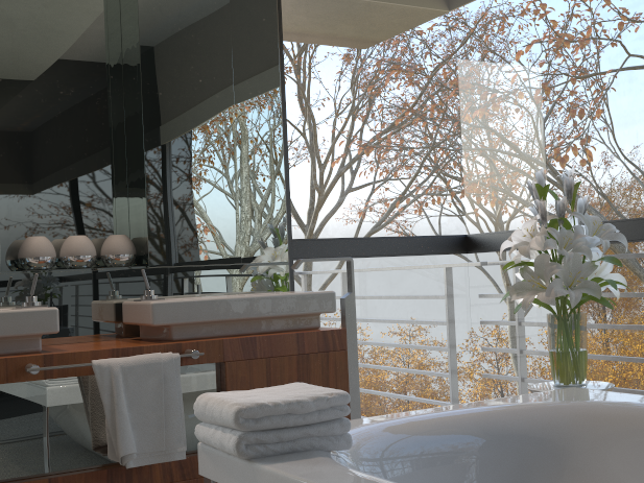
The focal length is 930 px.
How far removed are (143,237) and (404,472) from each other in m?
1.73

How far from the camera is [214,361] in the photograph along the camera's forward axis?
334cm

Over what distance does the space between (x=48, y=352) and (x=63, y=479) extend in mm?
421

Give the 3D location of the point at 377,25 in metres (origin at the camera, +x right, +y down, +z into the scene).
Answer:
(0.63, -2.46, 10.53)

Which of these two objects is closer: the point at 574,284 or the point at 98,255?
the point at 574,284

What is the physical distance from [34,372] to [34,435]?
25 centimetres

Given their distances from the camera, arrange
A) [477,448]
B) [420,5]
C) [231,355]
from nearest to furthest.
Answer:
[477,448], [231,355], [420,5]

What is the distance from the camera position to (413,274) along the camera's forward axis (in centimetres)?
700

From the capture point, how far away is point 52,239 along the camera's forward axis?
3.77 m

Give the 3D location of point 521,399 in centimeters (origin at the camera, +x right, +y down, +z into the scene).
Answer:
(62, 49, 284)

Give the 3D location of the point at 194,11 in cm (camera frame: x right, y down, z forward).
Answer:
(-52, -94, 386)

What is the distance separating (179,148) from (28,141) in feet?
1.91

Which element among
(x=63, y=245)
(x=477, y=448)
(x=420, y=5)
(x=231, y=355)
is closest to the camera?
(x=477, y=448)

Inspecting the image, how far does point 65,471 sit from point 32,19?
180 centimetres

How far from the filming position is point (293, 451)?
7.18 feet

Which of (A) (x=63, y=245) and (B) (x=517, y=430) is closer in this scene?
(B) (x=517, y=430)

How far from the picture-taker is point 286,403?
85.9 inches

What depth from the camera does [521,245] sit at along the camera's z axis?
325 cm

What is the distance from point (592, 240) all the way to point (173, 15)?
190 centimetres

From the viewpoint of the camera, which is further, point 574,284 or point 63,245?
point 63,245

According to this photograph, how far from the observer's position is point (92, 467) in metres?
3.17

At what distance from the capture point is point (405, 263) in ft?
22.8

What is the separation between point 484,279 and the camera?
6.94 m
